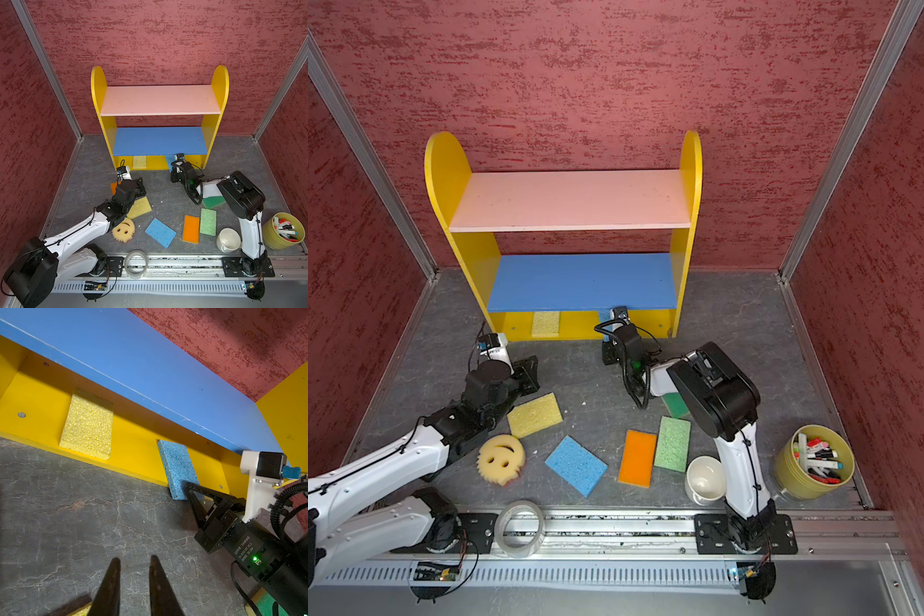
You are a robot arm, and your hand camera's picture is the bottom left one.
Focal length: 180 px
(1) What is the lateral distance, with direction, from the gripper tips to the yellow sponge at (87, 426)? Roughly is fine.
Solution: 8 centimeters left
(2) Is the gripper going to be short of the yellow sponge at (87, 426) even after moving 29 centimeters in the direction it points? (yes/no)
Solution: no
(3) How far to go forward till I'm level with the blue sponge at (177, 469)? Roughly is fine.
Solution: 25 centimeters
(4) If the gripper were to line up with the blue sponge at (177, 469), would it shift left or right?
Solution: right
